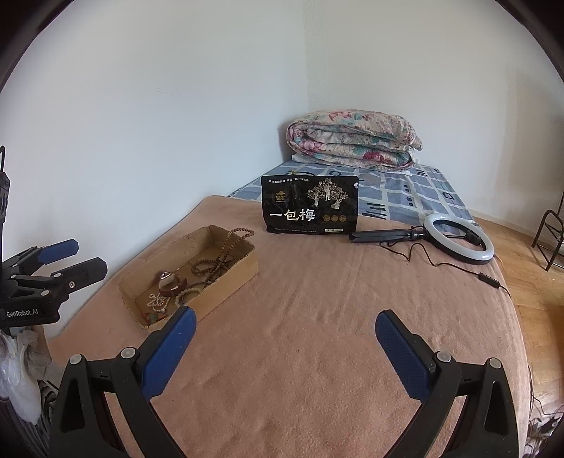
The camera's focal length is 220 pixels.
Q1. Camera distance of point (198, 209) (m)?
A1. 0.689 m

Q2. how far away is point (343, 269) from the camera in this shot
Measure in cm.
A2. 43.4 cm

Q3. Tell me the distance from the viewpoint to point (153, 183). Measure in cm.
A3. 53.4 cm

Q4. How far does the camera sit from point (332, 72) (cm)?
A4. 117.0 cm

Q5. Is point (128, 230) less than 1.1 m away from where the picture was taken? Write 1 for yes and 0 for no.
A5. 1

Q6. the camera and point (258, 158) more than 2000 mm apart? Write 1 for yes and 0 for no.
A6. 0

